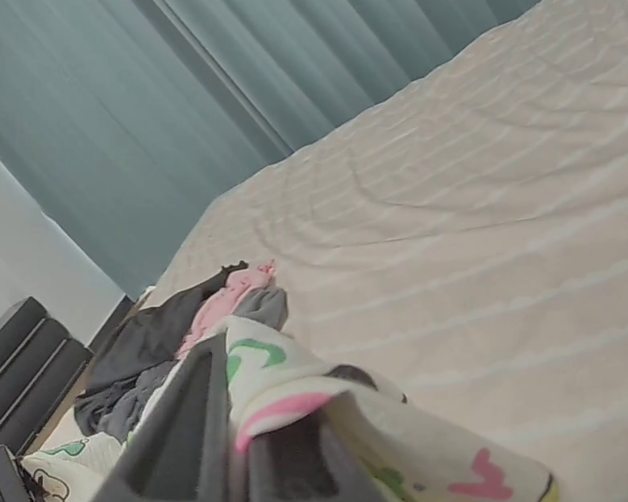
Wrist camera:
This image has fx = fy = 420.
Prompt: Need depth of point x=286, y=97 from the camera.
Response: Around 160.3 centimetres.

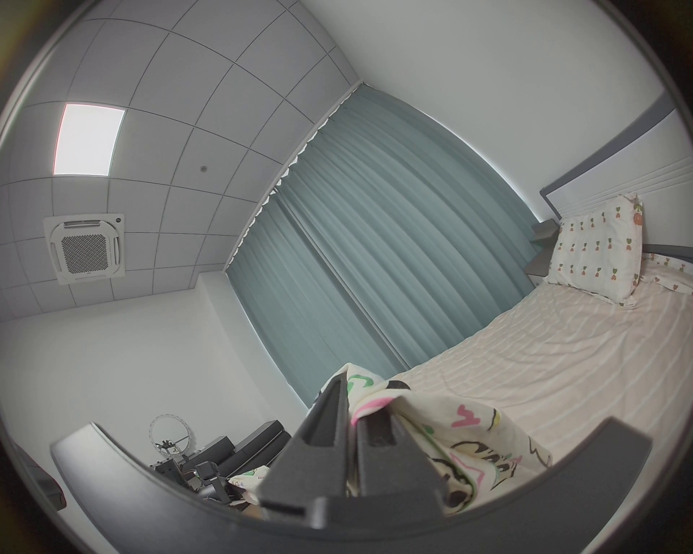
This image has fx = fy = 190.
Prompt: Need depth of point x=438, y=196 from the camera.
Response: Around 137.7 centimetres.

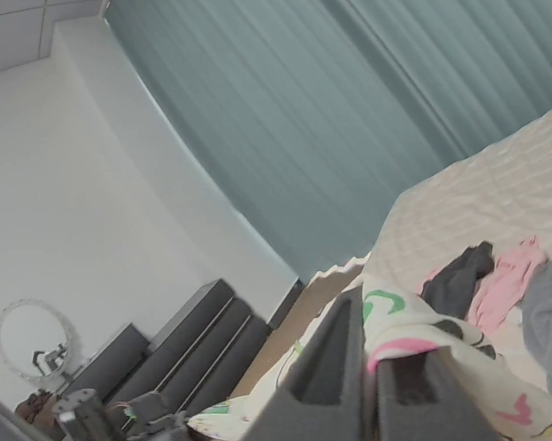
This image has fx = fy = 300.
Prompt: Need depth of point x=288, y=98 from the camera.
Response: Around 163.0 centimetres.

